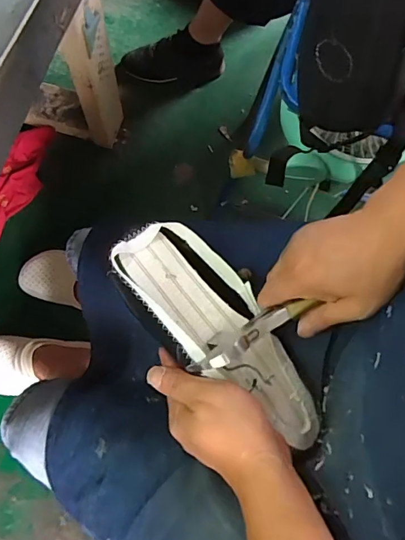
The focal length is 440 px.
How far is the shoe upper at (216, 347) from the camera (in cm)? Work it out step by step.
Edges: (109, 256), (319, 415)
Real size ≈ 23.5 cm
Size in the image = √((319 - 109)² + (415 - 256)²) = 263 px
Depth = focal length × real size / size in the image = 440 × 23.5 / 263 = 39.3 cm
